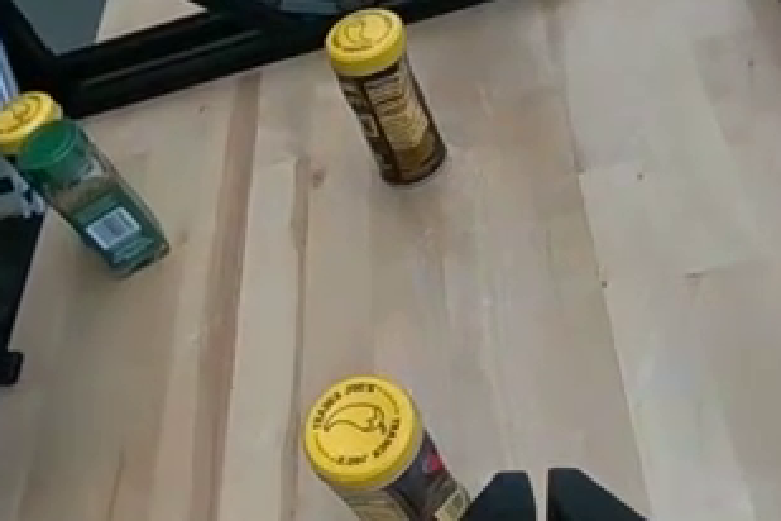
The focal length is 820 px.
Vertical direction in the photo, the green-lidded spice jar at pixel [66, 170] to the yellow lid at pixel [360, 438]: down.
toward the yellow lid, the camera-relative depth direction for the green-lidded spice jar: closer
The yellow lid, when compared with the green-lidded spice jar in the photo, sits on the right.
